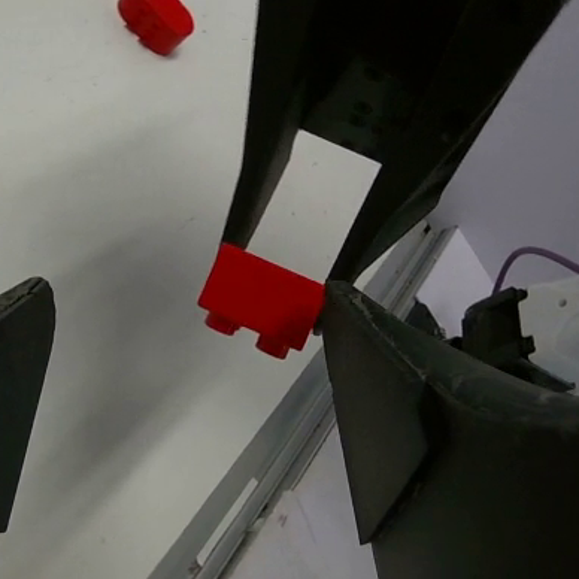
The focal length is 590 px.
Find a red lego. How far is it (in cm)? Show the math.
Pixel: (252, 294)
Opposite edges: (208, 280), (313, 327)
Apparent span = √((313 - 208)² + (327 - 280)²) = 115 px
Actual span ≈ 3.3 cm
Distance from the camera = focal length × actual span / apparent span = 590 × 3.3 / 115 = 16.9 cm
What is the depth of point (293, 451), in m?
0.447
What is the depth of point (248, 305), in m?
0.173
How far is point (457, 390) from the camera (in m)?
0.078
